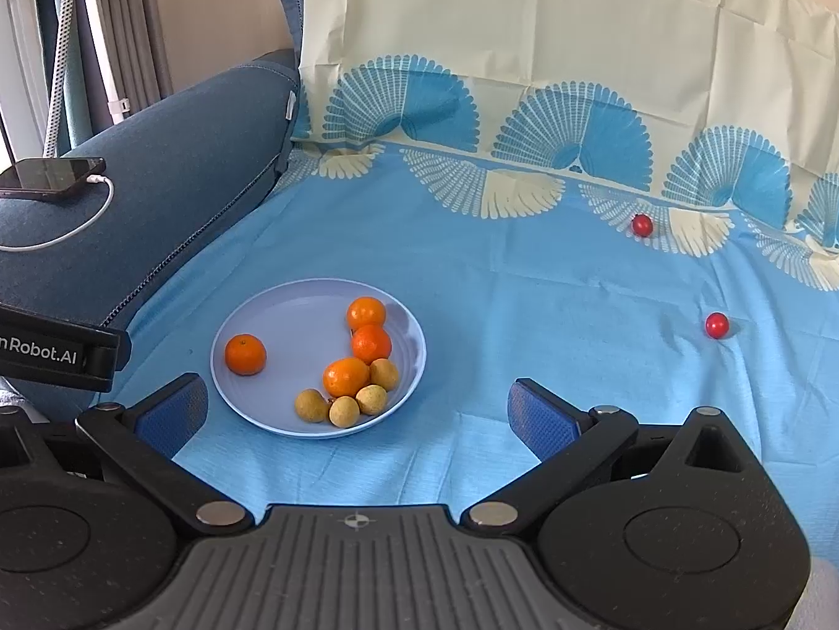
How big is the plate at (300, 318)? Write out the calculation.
True size ≈ 19.4 cm
Opposite edges: (210, 358), (425, 358)
Apparent size = 425 - 210 = 215 px
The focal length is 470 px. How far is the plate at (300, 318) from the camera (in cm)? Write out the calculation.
Distance from the camera = focal length × true size / apparent size = 470 × 19.4 / 215 = 42.4 cm
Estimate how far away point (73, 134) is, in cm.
82.8
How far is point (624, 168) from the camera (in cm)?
64.4
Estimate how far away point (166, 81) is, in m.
1.048
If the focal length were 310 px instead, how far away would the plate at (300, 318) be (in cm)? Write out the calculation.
Distance from the camera = focal length × true size / apparent size = 310 × 19.4 / 215 = 28.0 cm
